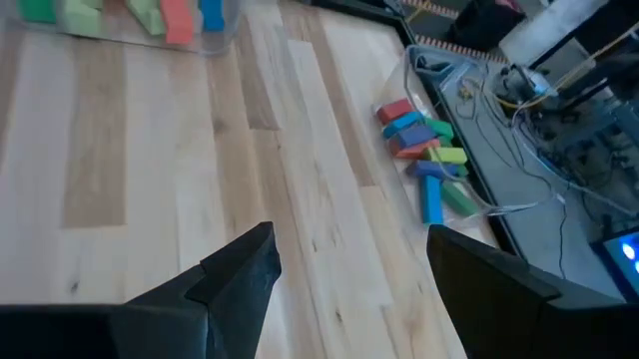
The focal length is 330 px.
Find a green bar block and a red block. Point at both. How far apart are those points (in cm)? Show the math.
Green bar block: at (460, 203), depth ≈ 48.1 cm
Red block: at (391, 111), depth ≈ 51.1 cm
Offset across the image ≈ 17.4 cm
Depth offset = 51.1 - 48.1 = 3.0 cm
Total distance = sqrt(offset across the image^2 + depth offset^2) = sqrt(17.4^2 + 3.0^2) = 17.7 cm
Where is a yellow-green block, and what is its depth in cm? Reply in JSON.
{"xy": [451, 155], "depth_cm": 50.9}
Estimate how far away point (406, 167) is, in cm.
48.9
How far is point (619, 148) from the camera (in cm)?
286.3
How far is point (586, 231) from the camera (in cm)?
249.0
